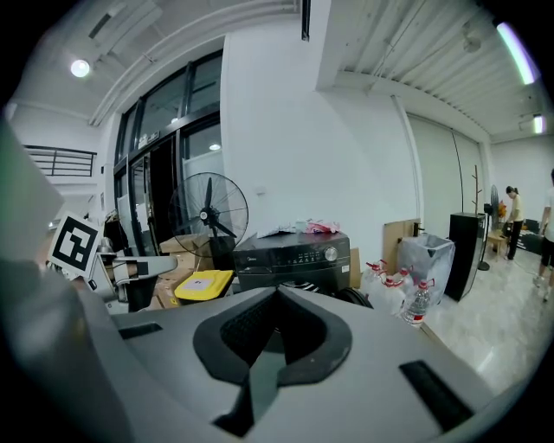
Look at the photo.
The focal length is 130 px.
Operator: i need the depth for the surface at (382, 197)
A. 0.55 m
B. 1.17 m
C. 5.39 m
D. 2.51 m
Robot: B
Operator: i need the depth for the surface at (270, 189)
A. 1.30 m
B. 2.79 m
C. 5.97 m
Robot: A
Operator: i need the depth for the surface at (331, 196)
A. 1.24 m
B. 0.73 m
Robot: A
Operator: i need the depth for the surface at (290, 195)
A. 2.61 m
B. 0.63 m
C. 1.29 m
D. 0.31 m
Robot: C
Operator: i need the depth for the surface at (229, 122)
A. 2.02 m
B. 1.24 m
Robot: B
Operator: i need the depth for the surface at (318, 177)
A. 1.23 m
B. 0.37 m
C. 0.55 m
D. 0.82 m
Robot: A
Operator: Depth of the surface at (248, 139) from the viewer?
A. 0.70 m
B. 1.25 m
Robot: B
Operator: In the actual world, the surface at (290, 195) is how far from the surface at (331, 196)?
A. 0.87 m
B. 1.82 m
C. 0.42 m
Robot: C
